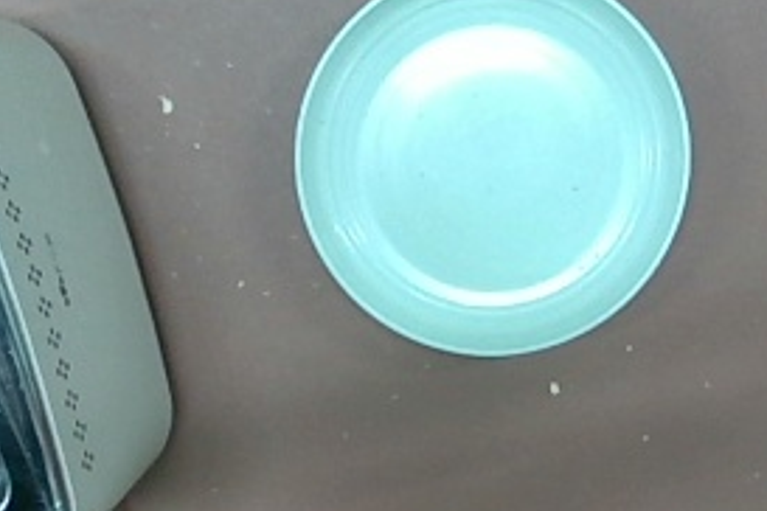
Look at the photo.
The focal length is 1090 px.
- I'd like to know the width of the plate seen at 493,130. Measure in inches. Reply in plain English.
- The true width of the plate seen at 493,130 is 7.8 inches.
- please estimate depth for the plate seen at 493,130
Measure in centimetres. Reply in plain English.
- The range from the camera to the plate seen at 493,130 is 55.9 centimetres.
